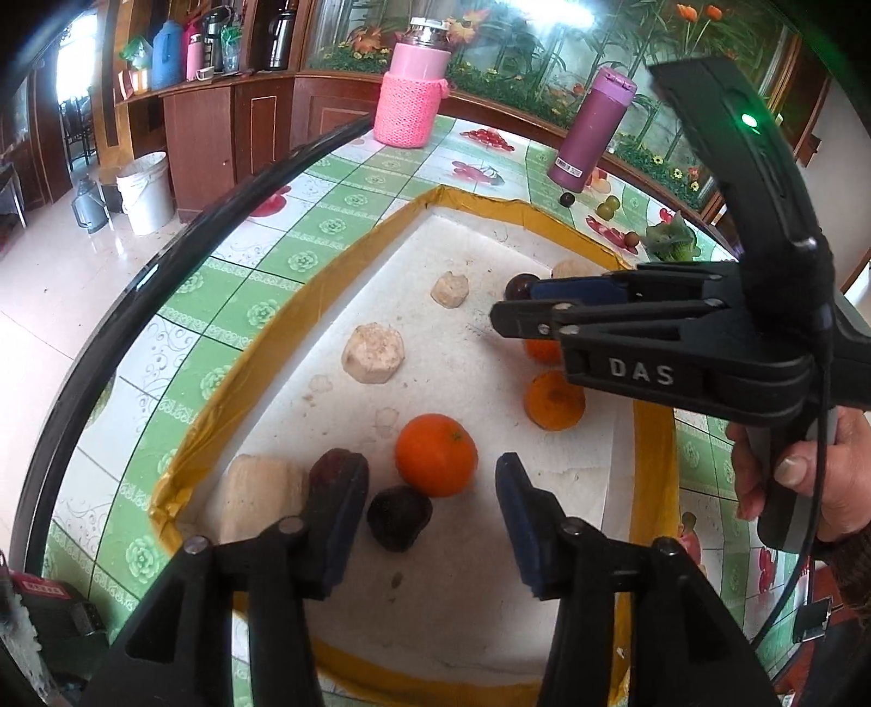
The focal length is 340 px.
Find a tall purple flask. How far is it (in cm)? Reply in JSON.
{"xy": [600, 118], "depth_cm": 32.3}
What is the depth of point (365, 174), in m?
0.294
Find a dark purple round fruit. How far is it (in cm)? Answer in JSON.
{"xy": [400, 512], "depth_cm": 11.8}
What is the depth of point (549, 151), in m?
0.466
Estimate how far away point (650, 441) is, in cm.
14.9
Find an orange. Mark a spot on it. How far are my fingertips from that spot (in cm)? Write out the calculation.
Where the fingertips would meet: pixel (429, 461), depth ≈ 13.1 cm
Orange: pixel (436, 455), depth ≈ 12.4 cm
Ahead = object depth - fingertip depth = 12.4 - 13.1 = -0.7 cm
Right of the fingertips ≈ 0.3 cm
Down from the fingertips ≈ -0.4 cm
Distance = sqrt(ahead^2 + right^2 + down^2) = sqrt((-0.7)^2 + 0.3^2 + (-0.4)^2) = 0.9 cm
